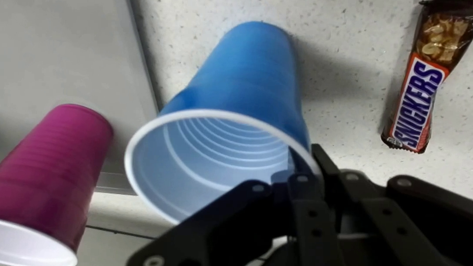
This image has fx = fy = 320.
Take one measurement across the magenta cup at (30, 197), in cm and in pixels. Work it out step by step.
Actual span ≈ 13.3 cm
Opposite edges: (12, 265), (56, 107)
Span in the image = √((56 − 12)² + (265 − 107)²) = 164 px
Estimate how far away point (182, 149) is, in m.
0.191
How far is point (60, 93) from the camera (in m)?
0.275
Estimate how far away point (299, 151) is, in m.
0.130
